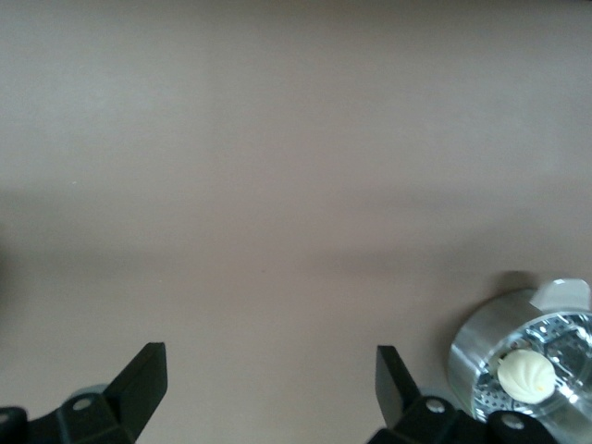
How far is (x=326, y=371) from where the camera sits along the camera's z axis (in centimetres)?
55.8

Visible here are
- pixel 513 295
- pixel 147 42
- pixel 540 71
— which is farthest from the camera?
pixel 513 295

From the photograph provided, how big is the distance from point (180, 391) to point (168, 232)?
0.256 m

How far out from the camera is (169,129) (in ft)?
1.522

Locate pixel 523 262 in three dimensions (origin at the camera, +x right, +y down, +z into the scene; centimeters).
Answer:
(33.6, 5.8, 53.0)

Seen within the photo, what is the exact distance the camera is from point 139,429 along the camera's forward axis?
0.122 meters

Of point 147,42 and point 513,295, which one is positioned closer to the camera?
point 147,42

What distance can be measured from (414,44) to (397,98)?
0.225 ft

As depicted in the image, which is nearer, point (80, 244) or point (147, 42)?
point (147, 42)

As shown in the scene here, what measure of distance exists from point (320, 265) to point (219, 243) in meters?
0.146

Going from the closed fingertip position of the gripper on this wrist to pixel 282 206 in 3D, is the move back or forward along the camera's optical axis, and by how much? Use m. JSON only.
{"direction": "forward", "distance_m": 0.330}

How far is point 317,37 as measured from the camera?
0.447 metres

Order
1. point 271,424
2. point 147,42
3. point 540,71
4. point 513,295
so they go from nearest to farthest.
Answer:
1. point 147,42
2. point 540,71
3. point 513,295
4. point 271,424

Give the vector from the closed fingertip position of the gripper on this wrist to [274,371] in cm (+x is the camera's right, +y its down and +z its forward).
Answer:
(-2.7, 17.0, 38.9)

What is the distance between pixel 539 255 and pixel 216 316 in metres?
0.488

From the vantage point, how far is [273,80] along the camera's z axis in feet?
1.496

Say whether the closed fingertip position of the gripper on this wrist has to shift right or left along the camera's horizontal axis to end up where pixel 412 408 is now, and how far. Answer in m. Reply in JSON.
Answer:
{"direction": "right", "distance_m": 0.044}

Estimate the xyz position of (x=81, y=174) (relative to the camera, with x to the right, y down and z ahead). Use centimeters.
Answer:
(-28.7, -6.5, 47.1)

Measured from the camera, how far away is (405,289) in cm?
53.2

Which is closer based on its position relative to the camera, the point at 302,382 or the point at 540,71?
the point at 540,71

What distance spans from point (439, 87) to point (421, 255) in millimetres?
232

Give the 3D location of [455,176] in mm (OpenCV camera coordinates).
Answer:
(218, -66, 495)

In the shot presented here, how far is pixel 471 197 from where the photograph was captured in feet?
1.651

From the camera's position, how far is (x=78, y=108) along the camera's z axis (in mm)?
453

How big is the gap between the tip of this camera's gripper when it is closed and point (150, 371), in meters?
0.054

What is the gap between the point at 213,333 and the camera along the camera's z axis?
1.748 ft

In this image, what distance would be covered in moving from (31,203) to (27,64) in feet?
0.579
